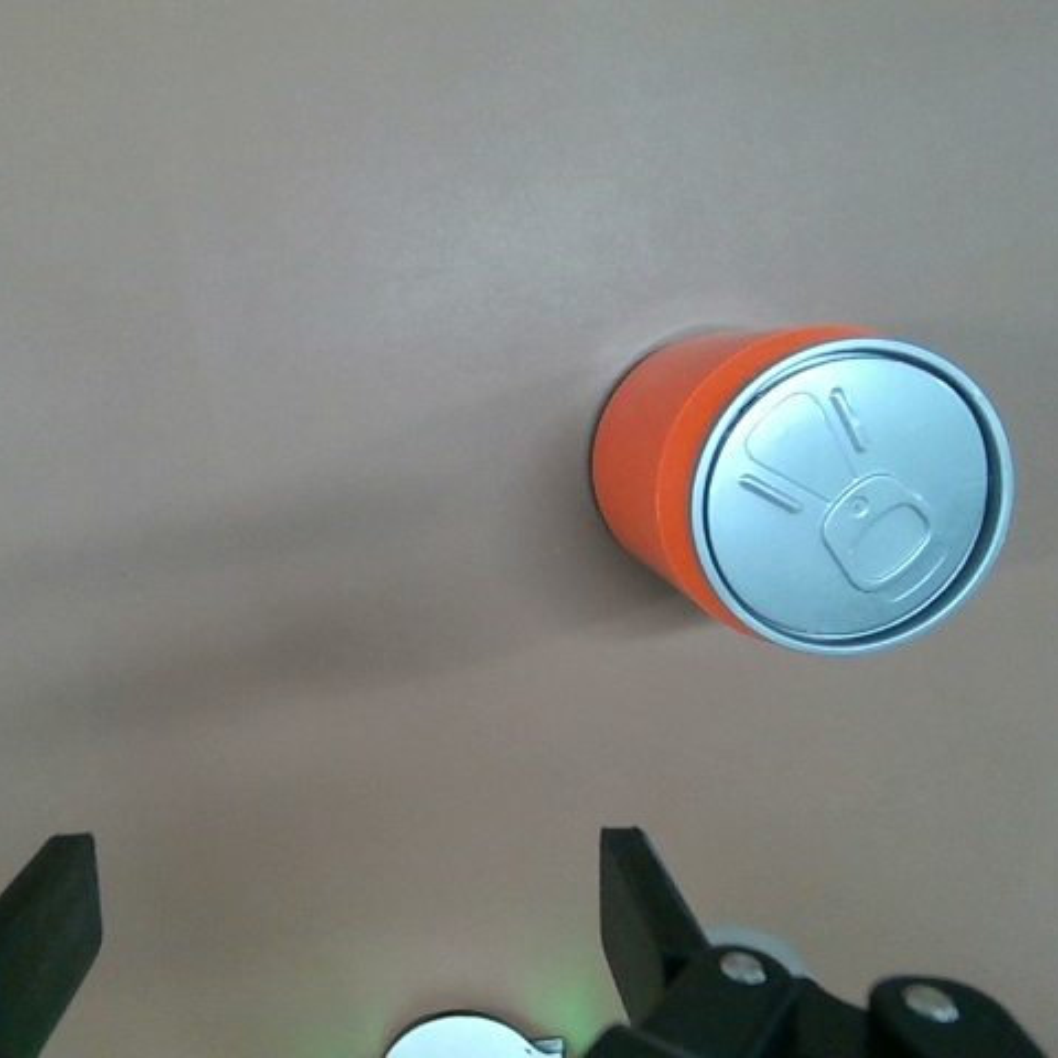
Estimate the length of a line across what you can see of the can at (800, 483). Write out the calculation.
Actual span ~ 16.3 cm
Endpoints: (753, 632), (851, 326)
Span in the image = sqrt((851 - 753)**2 + (632 - 326)**2) = 321 px
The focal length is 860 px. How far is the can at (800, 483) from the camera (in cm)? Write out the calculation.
Distance from the camera = focal length * actual span / span in the image = 860 * 16.3 / 321 = 43.7 cm
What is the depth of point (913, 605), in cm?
44.8
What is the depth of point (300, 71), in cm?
57.8
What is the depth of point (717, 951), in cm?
10.7
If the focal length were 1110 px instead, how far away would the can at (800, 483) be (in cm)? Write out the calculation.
Distance from the camera = focal length * actual span / span in the image = 1110 * 16.3 / 321 = 56.4 cm
